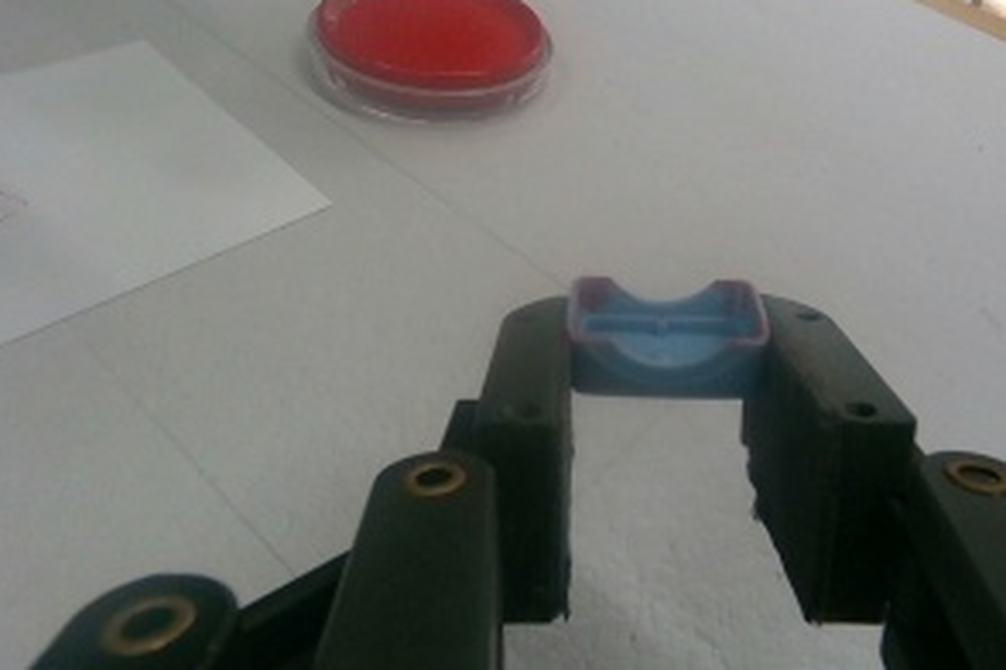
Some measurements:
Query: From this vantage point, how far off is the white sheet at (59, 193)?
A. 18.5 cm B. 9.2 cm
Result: A.
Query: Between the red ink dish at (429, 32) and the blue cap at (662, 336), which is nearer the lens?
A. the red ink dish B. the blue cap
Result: B.
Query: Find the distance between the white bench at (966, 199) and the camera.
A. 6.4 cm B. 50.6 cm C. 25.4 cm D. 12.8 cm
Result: C.
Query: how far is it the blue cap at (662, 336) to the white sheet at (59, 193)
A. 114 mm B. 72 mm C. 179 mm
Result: C.
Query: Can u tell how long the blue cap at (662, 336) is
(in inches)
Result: 0.9 in.
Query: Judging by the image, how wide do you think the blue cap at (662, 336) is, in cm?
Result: 1.0 cm.
